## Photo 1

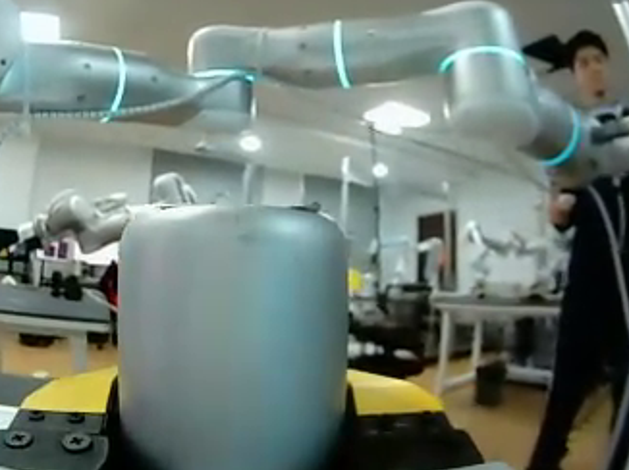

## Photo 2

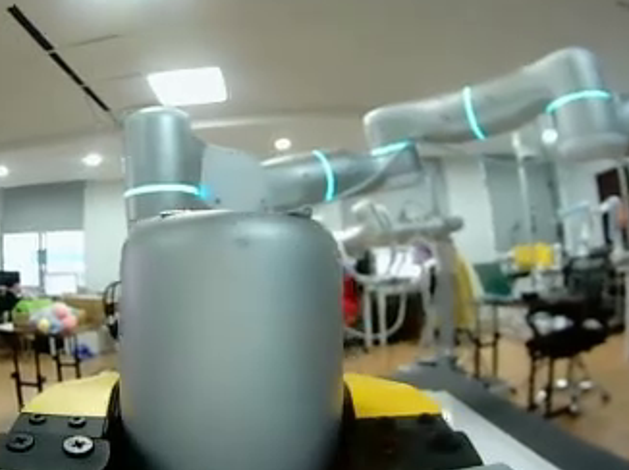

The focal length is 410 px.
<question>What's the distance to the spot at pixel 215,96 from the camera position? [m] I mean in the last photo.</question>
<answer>3.47</answer>
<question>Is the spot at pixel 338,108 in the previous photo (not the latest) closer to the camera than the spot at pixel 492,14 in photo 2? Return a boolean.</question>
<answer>false</answer>
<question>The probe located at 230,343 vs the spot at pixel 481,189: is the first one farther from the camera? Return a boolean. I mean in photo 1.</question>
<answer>false</answer>
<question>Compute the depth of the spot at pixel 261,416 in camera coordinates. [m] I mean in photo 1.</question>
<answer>0.07</answer>
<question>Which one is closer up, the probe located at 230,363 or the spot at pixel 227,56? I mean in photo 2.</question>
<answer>probe located at 230,363</answer>
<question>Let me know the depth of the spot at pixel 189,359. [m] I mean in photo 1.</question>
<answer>0.07</answer>
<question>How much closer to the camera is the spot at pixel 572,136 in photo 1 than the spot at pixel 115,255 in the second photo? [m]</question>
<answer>4.15</answer>
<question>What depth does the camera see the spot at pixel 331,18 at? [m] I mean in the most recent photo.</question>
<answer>2.54</answer>
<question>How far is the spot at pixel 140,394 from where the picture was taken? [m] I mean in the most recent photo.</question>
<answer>0.07</answer>
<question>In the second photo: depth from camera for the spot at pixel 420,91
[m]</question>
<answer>3.82</answer>
